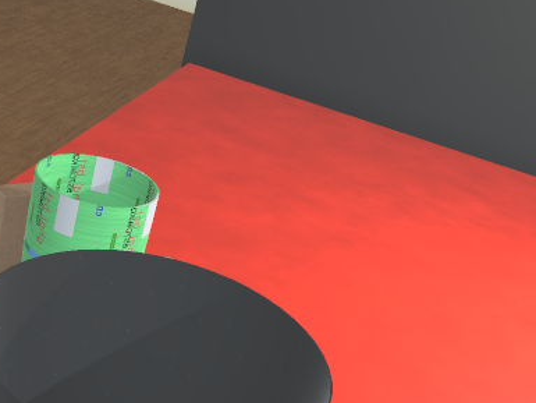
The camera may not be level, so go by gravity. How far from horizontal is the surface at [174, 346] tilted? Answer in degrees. Approximately 79 degrees.
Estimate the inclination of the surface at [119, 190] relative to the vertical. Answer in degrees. Approximately 1 degree.
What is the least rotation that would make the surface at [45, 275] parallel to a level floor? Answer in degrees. Approximately 85 degrees.
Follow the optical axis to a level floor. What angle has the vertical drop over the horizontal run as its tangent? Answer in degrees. Approximately 21 degrees.
